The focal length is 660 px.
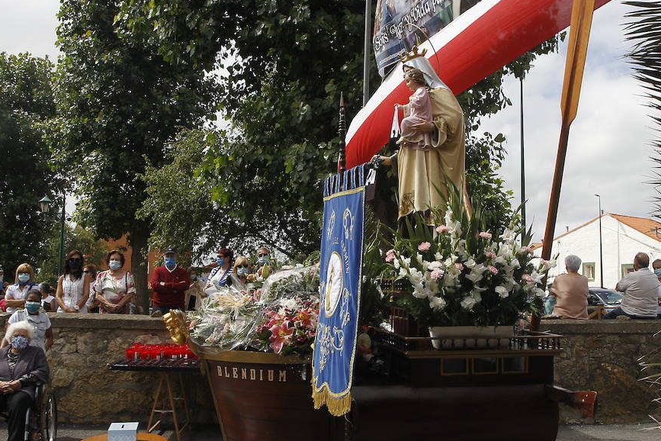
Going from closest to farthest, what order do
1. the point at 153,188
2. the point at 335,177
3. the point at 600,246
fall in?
1. the point at 335,177
2. the point at 153,188
3. the point at 600,246

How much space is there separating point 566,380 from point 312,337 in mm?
5126

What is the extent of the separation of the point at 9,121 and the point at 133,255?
9.11 m

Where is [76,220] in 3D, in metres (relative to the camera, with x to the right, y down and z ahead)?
(-8.22, 0.01, 22.09)

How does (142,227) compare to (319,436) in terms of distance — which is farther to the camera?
(142,227)

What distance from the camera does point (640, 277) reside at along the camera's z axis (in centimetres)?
824

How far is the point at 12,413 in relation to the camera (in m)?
6.54

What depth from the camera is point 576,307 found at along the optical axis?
26.5 feet

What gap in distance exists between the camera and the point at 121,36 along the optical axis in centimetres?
1487

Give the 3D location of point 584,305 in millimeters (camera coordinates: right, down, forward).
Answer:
(3187, 1068, 8127)

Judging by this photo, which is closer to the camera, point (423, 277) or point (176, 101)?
point (423, 277)

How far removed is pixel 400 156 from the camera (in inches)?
187

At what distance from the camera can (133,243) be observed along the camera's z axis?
2364 centimetres

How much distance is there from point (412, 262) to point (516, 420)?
3.38 feet

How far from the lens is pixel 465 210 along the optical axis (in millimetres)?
3958

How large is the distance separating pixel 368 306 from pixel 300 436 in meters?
0.80

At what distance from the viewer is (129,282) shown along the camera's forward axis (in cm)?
939

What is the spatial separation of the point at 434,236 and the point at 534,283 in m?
0.62

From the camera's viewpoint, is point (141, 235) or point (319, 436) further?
point (141, 235)

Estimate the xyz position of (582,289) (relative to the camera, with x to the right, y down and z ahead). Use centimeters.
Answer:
(315, 86, 810)

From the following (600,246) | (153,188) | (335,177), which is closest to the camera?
(335,177)

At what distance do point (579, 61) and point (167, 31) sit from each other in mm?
8557

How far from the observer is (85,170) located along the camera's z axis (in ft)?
69.6
